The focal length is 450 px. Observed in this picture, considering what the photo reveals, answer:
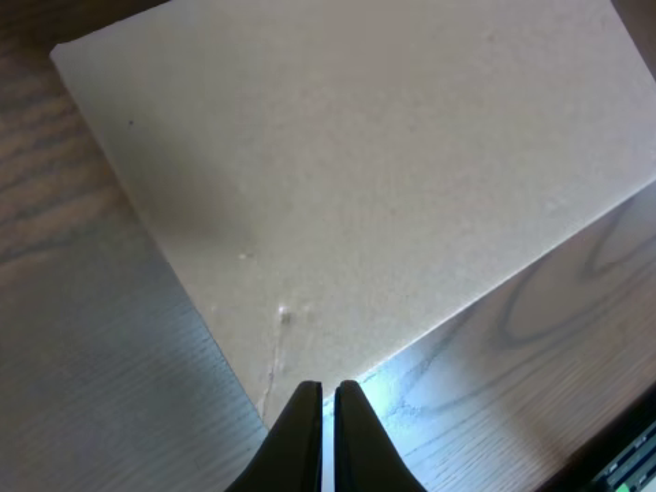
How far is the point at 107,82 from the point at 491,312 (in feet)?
0.961

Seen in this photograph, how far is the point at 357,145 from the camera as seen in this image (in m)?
0.154

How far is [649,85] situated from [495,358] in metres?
0.228

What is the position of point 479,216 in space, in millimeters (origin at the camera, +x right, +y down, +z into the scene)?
(55, -11, 162)

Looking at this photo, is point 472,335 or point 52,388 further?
point 472,335

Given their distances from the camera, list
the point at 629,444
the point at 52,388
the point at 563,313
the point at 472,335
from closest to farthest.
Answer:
the point at 52,388 → the point at 472,335 → the point at 563,313 → the point at 629,444

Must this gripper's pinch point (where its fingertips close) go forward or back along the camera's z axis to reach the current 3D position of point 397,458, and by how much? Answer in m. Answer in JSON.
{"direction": "back", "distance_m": 0.033}

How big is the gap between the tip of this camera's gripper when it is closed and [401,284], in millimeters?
73

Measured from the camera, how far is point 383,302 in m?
0.159

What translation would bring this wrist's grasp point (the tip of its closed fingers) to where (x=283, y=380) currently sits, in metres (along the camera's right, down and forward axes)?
(-0.015, 0.014, 0.064)

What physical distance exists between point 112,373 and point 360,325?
0.167 meters

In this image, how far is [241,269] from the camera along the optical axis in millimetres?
152

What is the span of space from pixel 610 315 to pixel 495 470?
0.539 feet

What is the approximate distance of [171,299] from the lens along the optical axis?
0.253m

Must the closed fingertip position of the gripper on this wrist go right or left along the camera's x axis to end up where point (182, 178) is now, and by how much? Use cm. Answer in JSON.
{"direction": "left", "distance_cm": 4.6}

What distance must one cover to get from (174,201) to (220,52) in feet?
0.168

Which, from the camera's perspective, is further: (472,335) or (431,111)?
(472,335)

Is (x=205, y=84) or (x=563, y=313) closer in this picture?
(x=205, y=84)

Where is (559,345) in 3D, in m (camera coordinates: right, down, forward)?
(0.191, 0.082, 0.364)

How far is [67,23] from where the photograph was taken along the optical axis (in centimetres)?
21.4

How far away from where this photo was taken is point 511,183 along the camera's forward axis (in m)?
0.163

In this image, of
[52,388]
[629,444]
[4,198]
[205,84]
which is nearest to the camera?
[205,84]

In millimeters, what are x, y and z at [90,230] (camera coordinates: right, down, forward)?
(-125, -8, 233)

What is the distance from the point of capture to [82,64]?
0.437 feet

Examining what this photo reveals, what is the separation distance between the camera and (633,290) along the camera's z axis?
38.3 centimetres

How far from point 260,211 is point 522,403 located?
31.2 cm

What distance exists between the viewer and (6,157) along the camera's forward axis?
215 mm
